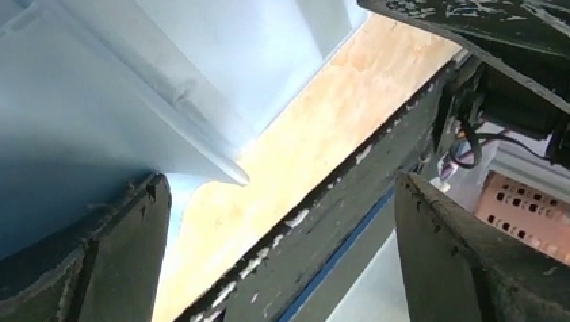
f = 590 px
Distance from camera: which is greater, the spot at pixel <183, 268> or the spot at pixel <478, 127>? The spot at pixel <478, 127>.
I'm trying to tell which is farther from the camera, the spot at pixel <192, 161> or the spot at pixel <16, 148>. The spot at pixel <192, 161>.
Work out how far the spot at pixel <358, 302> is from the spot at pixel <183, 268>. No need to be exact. 265mm.
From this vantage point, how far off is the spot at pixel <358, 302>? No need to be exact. 436mm.
